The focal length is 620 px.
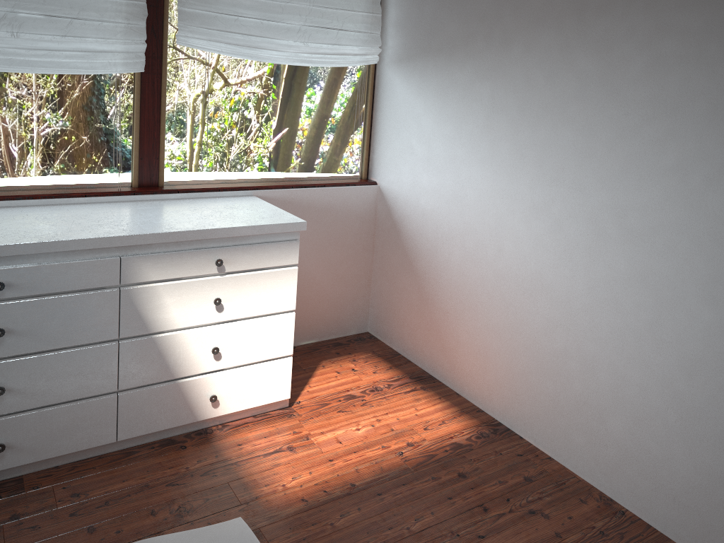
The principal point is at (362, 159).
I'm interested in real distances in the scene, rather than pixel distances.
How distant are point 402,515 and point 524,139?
155 cm

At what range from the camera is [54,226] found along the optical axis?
2342 mm

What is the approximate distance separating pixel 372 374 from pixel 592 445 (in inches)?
45.6

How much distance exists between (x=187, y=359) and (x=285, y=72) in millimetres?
1556

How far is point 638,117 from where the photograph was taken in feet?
7.37

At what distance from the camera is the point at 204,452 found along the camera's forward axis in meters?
2.46

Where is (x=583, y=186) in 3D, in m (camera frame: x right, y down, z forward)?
(0.88, 0.11, 2.45)

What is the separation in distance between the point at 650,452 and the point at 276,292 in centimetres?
156

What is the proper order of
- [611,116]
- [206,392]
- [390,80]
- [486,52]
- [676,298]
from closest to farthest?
[676,298] → [611,116] → [206,392] → [486,52] → [390,80]

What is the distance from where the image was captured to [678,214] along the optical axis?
6.97 feet

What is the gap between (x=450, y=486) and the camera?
2.36 m

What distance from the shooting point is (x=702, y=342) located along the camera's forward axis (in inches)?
81.2

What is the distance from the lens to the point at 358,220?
3.59m

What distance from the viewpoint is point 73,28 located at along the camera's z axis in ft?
8.69

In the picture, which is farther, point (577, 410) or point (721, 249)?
point (577, 410)

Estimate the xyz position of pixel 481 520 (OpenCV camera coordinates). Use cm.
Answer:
(43, 128, 219)

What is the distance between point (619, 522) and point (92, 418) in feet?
6.48

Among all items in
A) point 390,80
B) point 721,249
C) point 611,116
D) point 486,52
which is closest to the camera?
point 721,249

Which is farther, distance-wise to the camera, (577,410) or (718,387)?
(577,410)

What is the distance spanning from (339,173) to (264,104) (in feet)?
2.08

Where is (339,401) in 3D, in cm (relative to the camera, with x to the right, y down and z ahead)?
(-11, 115, 292)

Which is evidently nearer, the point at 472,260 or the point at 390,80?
the point at 472,260

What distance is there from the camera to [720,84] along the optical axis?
2.01 meters
